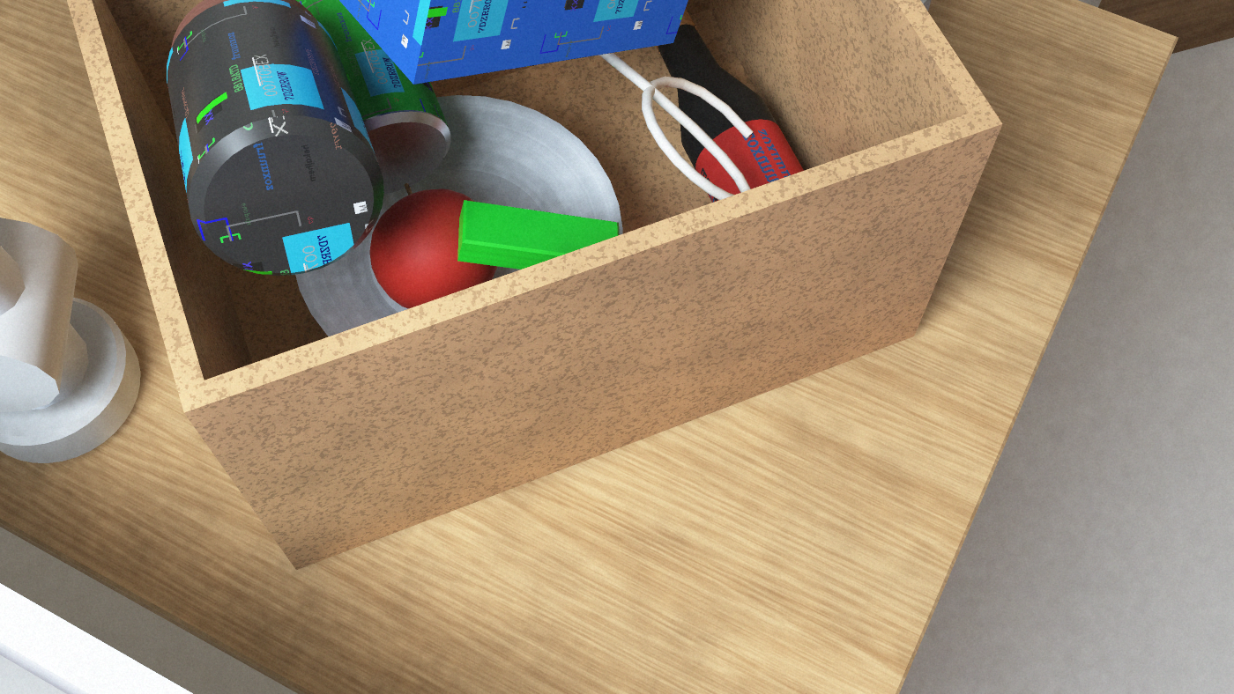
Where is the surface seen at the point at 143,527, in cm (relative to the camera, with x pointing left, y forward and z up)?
(27.8, 78.3, -10.6)

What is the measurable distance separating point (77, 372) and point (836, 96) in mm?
474

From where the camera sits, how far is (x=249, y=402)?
58.7cm

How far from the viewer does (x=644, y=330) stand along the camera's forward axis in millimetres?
679

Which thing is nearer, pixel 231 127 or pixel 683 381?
pixel 231 127

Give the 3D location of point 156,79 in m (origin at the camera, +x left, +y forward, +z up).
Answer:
(0.277, 0.804, 0.161)

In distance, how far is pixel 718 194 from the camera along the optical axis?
2.455ft

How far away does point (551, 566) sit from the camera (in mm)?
771

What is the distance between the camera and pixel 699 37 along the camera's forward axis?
0.890 m

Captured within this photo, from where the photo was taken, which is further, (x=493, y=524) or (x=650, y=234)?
(x=493, y=524)

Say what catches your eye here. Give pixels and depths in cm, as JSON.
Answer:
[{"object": "jar", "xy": [270, 137], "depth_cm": 58.4}]

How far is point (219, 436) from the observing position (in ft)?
1.974

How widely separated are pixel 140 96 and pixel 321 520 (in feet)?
0.842

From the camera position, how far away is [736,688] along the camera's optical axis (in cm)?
73.9

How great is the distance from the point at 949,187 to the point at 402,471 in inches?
12.62

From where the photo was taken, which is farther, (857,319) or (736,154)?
(736,154)

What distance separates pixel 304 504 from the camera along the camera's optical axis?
0.697 metres

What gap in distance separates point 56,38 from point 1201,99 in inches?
60.26
